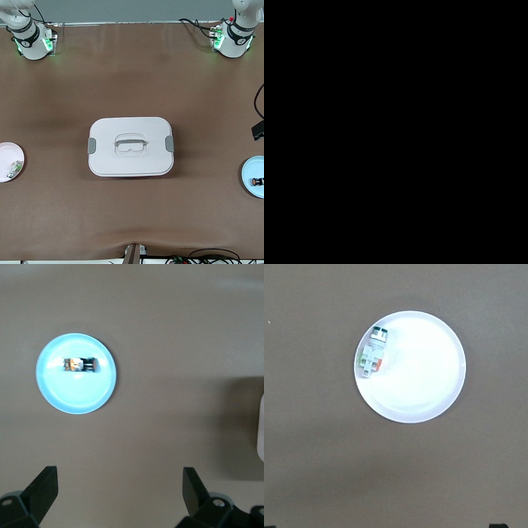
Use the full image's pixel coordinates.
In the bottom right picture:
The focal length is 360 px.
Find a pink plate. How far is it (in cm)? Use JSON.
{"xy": [428, 386], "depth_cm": 60.8}
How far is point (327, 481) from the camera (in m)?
0.63
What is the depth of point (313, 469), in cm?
63.0
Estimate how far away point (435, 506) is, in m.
0.63
